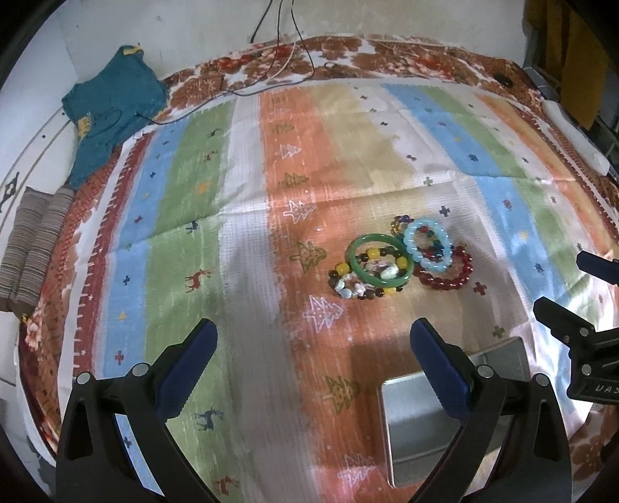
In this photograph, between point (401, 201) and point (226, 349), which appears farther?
point (401, 201)

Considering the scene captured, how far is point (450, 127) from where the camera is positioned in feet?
1.286

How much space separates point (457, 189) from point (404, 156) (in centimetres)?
10.2

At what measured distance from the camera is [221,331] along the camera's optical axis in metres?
0.229

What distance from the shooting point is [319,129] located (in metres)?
0.389

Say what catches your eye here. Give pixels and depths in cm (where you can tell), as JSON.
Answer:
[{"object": "teal garment", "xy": [112, 112]}, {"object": "open grey metal tin", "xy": [418, 433], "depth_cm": 16.5}, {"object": "dark red bead bracelet", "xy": [445, 283]}, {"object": "pale blue bead bracelet", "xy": [445, 252]}, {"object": "folded grey cloth", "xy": [38, 241]}, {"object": "green bangle", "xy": [358, 248]}]

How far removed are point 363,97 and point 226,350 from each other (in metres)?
0.550

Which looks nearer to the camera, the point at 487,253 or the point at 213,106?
the point at 487,253

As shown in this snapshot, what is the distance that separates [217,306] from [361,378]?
0.555 feet

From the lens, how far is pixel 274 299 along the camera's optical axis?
243 millimetres

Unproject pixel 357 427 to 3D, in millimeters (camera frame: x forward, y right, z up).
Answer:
(174, 40, -158)

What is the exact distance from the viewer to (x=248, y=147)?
14.76 inches

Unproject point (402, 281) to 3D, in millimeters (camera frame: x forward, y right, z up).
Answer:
(236, 92, -27)

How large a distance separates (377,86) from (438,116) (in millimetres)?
184

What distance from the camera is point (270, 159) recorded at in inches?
13.96

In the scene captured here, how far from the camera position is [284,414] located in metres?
0.181

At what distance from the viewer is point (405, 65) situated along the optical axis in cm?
55.9

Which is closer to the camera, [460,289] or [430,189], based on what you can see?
[460,289]
